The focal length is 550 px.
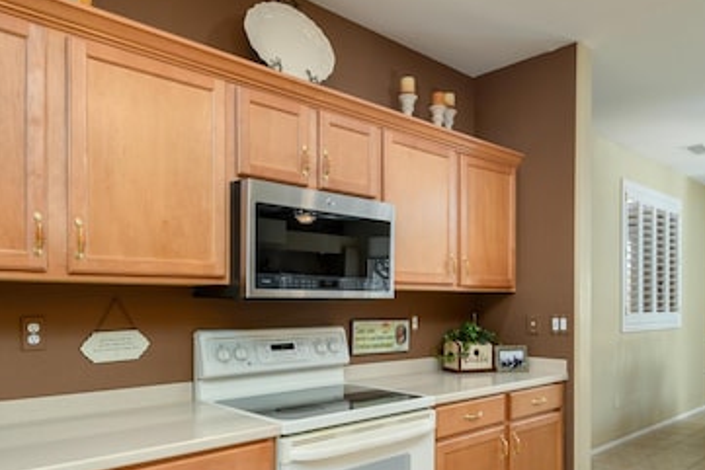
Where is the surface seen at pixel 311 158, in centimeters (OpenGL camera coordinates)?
(-17, 31, -236)

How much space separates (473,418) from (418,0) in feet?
6.62

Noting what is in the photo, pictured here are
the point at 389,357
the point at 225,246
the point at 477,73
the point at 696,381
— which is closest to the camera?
the point at 225,246

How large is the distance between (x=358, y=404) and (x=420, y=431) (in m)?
0.29

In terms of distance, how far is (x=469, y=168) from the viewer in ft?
10.1

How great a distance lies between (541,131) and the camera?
329cm

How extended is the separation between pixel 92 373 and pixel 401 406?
3.84 feet

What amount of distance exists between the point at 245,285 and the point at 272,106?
734mm

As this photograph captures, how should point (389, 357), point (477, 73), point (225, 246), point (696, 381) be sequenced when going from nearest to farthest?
point (225, 246), point (389, 357), point (477, 73), point (696, 381)

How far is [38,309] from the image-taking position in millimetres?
1871

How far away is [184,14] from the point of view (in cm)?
238

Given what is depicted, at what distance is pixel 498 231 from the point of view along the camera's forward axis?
10.6ft

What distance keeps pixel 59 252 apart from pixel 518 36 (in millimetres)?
2564

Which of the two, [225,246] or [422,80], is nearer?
[225,246]

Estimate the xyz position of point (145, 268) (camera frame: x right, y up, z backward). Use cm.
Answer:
(-70, -12, -185)

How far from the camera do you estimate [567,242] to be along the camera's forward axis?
3.10 meters

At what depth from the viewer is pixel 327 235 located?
7.69 ft

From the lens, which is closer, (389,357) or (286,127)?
(286,127)

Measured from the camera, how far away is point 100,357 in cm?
198

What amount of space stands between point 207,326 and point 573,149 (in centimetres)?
220

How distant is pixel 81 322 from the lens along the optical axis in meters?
1.95

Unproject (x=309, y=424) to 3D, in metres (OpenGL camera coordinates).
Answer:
(-0.15, -0.66, -1.83)

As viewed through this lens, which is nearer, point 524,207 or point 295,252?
point 295,252
